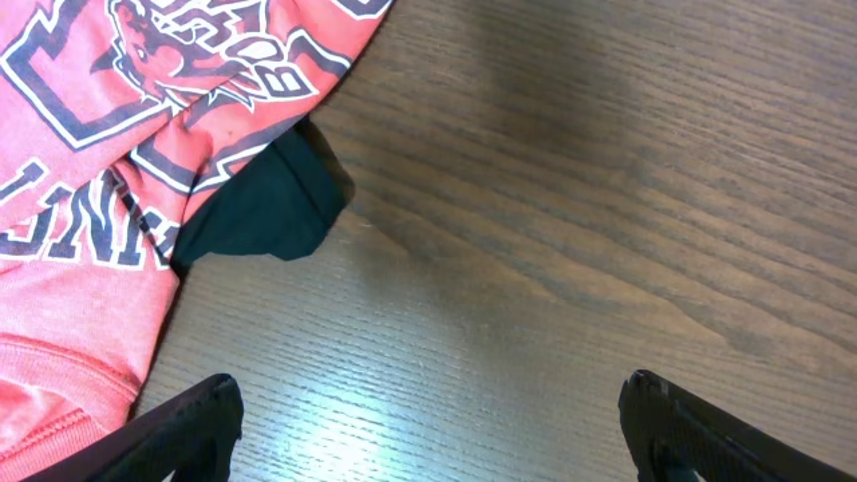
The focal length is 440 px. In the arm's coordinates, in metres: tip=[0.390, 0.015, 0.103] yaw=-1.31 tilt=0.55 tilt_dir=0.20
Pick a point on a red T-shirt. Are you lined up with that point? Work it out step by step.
Red T-shirt: at (156, 86)
Where the gripper would land: (420, 334)
Offset right in the image ≈ -0.115 m
Offset up in the image ≈ 0.107 m
Image right, in the arm's axes = (cos(yaw), sin(yaw)) = (cos(-1.31), sin(-1.31)) = (0.258, -0.966)
Image up, in the arm's axes = (-sin(yaw), cos(yaw)) = (0.966, 0.258)
Move = offset right × image right + offset up × image up = -0.115 × (0.258, -0.966) + 0.107 × (0.966, 0.258) = (0.074, 0.139) m
Target = tip + move = (0.390, 0.015) + (0.074, 0.139) = (0.464, 0.154) m
Length of the move = √(0.074² + 0.139²) = 0.157 m
Lined up (within 0.02 m)? 0.157 ≥ 0.02, so no
